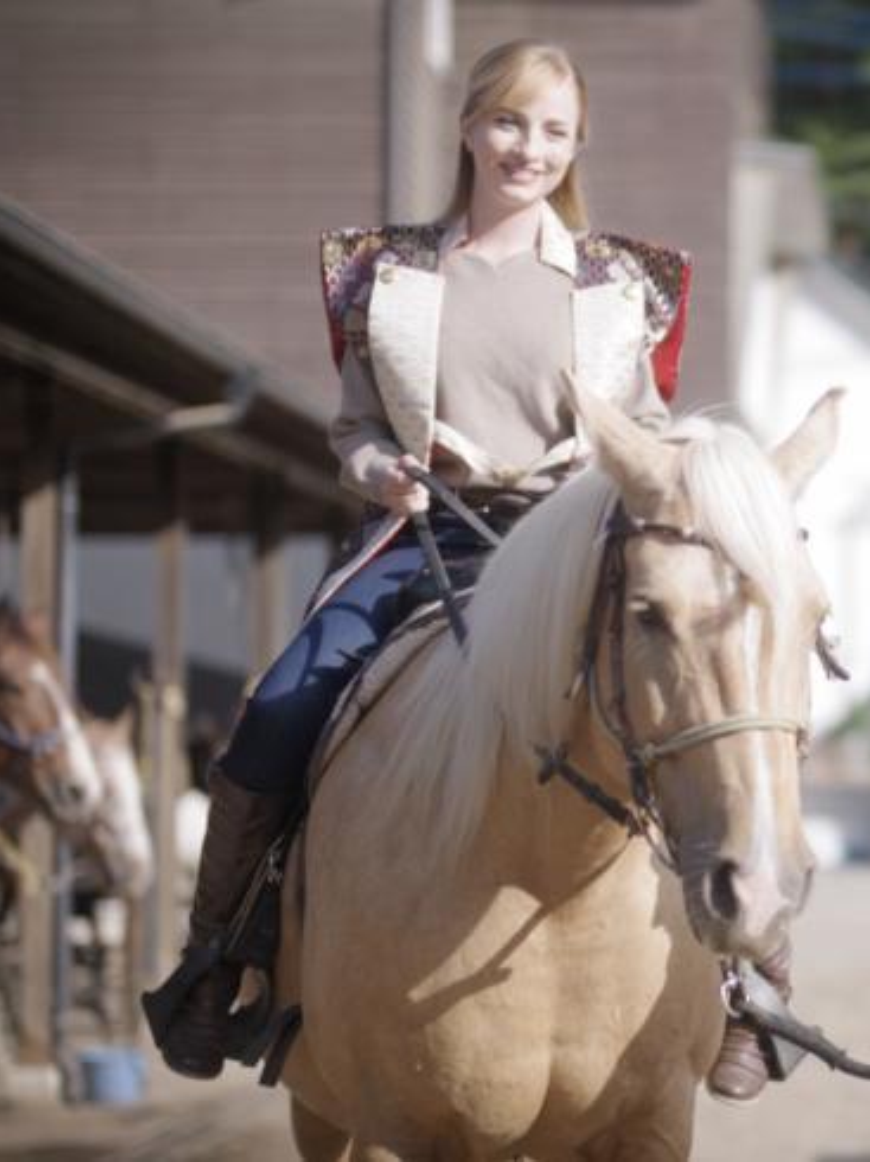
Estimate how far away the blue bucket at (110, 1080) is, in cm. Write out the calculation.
Opposite edges: (75, 1076), (146, 1076)
True size ≈ 30.6 cm
Size in the image = 146 − 75 = 71 px
Focal length ≈ 2770 px
Depth = focal length × true size ÷ size in the image = 2770 × 30.6 ÷ 71 = 1193.8 cm
